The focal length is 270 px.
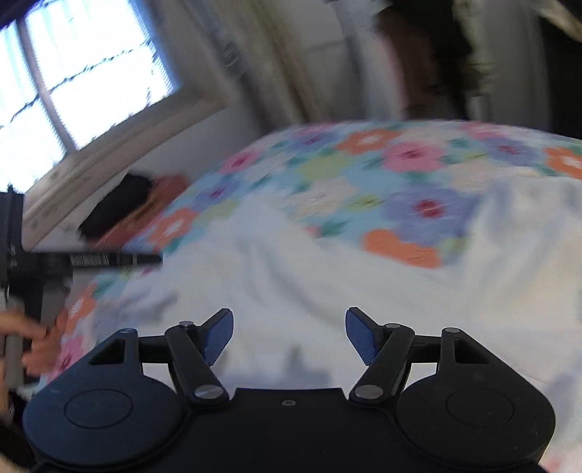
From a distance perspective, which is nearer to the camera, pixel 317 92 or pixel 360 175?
pixel 360 175

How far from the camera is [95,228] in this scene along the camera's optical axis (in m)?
0.716

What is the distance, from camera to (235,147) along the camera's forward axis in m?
1.483

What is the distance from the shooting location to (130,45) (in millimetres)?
1024

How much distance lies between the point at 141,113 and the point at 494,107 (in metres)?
1.668

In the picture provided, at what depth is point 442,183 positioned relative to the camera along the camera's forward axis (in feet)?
1.430

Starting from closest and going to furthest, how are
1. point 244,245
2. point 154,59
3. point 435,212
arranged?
point 435,212, point 244,245, point 154,59

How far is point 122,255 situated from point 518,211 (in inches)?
21.42

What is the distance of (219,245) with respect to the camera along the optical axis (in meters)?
0.528

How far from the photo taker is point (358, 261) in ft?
1.195

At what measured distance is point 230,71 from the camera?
1.277 m

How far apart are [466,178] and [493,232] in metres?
0.162

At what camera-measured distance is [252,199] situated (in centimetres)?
64.2

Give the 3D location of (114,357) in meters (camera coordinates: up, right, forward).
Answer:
(-0.034, -0.054, 0.065)

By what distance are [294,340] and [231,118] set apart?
1455mm

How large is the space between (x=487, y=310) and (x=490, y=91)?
113.7cm

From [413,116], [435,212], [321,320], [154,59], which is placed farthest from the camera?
[154,59]

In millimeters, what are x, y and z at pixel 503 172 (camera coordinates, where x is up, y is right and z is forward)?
(152, 436, 398)

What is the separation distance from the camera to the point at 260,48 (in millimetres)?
1093

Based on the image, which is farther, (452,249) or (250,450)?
(452,249)

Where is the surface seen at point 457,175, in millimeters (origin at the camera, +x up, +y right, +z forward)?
(141, 331, 439)

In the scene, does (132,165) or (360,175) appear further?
(132,165)

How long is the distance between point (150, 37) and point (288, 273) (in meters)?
1.645
